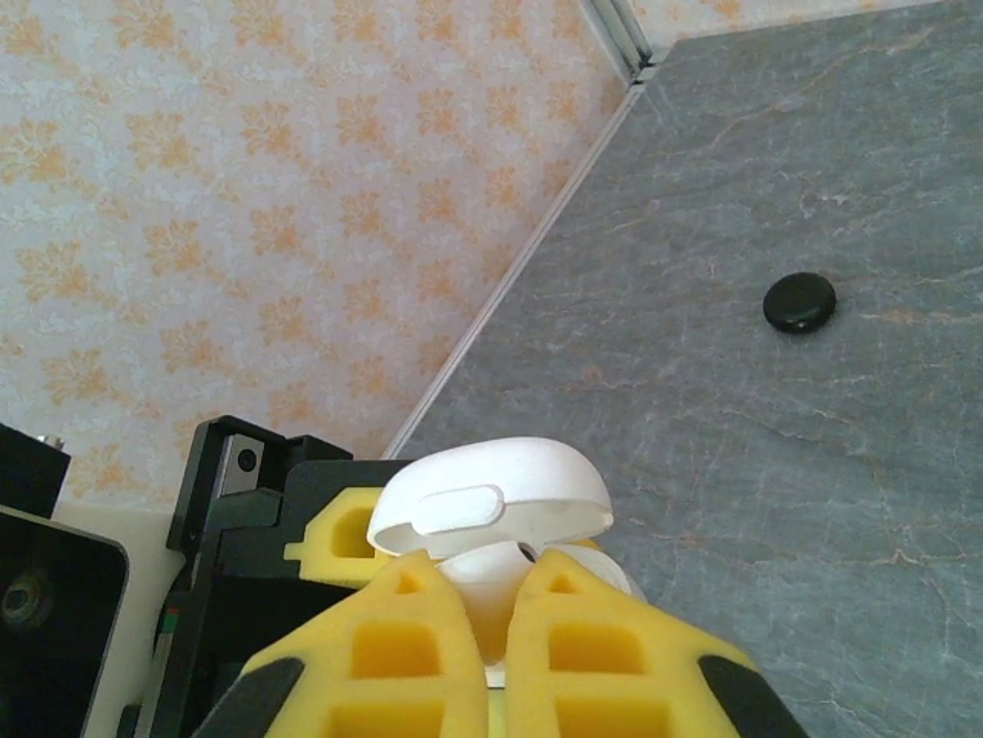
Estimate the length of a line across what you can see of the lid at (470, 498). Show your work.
Physical size ≈ 4.1 cm
Edges: (375, 509), (604, 483)
Size in pixels = √((604 - 375)² + (509 - 483)²) = 230 px
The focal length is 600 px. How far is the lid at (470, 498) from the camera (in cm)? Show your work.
Depth = focal length · physical size / size in pixels = 600 · 4.1 / 230 = 10.7 cm
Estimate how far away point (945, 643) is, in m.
0.31
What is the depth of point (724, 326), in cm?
48.8
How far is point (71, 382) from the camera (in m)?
0.53
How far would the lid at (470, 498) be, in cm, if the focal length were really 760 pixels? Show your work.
Depth = focal length · physical size / size in pixels = 760 · 4.1 / 230 = 13.5 cm
